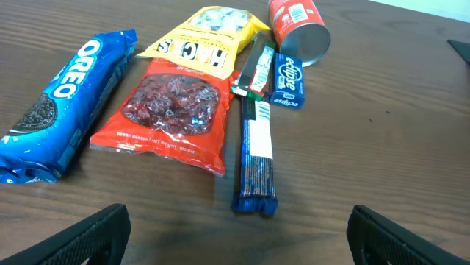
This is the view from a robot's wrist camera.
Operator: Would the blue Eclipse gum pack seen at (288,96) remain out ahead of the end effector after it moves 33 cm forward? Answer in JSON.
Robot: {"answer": false}
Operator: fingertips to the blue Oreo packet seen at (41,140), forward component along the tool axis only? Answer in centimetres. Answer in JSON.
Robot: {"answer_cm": 7.9}
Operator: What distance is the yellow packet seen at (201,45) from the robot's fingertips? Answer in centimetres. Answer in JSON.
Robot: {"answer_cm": 23.0}
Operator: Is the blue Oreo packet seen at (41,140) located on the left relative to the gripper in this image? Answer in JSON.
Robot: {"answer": true}
